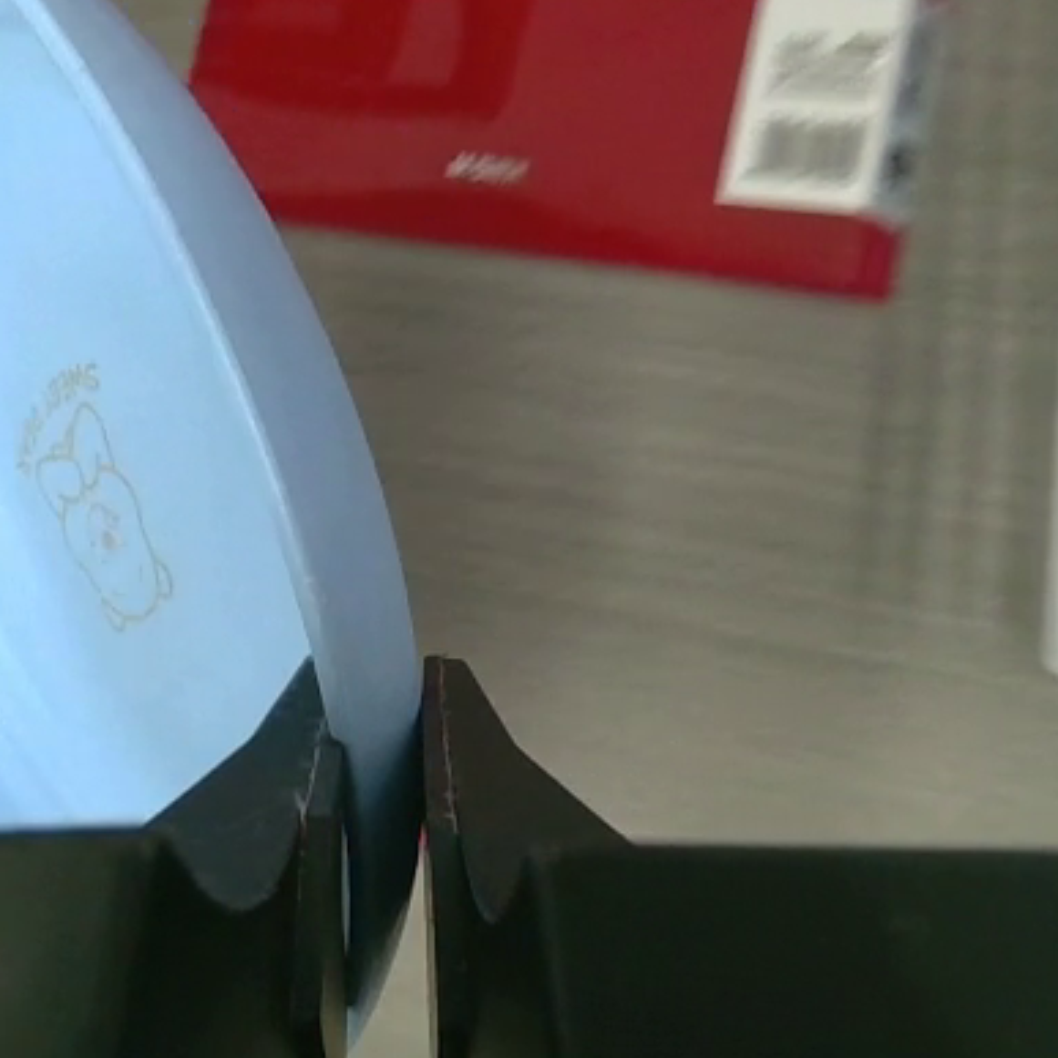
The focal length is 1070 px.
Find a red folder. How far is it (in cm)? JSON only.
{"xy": [684, 83], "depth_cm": 33.0}
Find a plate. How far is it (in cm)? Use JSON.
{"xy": [75, 474], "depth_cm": 18.7}
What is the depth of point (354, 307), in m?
0.36
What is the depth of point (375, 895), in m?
0.11
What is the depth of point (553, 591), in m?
0.34
